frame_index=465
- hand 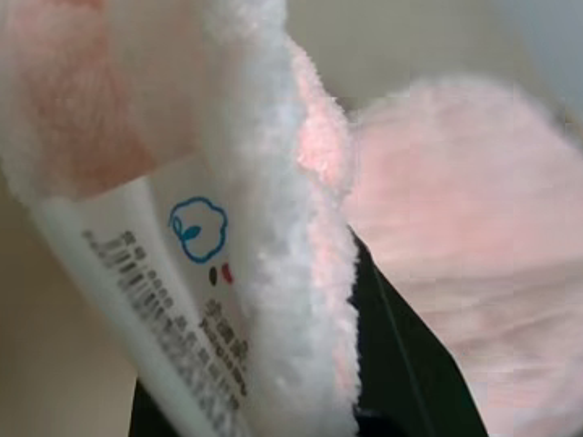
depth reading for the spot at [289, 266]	6.1 cm.
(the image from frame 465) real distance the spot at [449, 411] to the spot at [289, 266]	2.2 cm.
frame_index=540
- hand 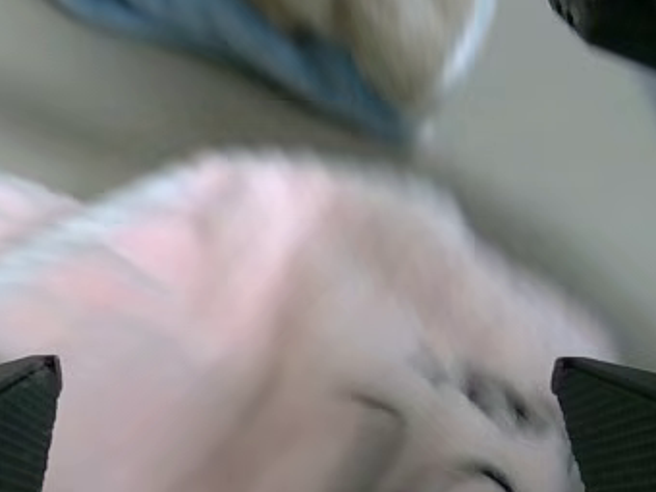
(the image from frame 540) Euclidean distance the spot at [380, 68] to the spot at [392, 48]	0.8 cm.
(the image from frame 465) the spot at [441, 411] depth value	6.6 cm.
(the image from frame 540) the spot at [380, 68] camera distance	28.7 cm.
